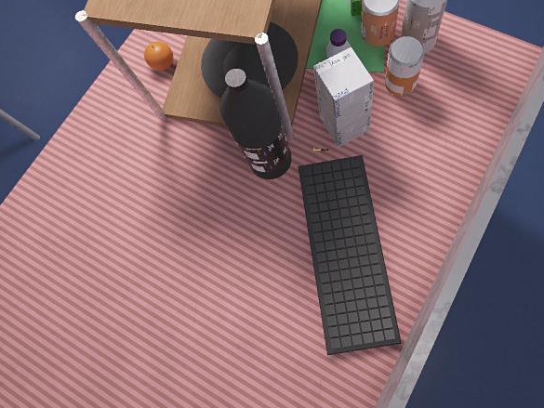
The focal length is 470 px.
depth of the box near <344, 96>: 76.7 cm
depth of the keyboard near <347, 256>: 87.2 cm
depth of the bottle near <255, 125>: 73.0 cm
depth of pixel <431, 7>: 84.1 cm
depth of pixel <234, 160>: 97.8 cm
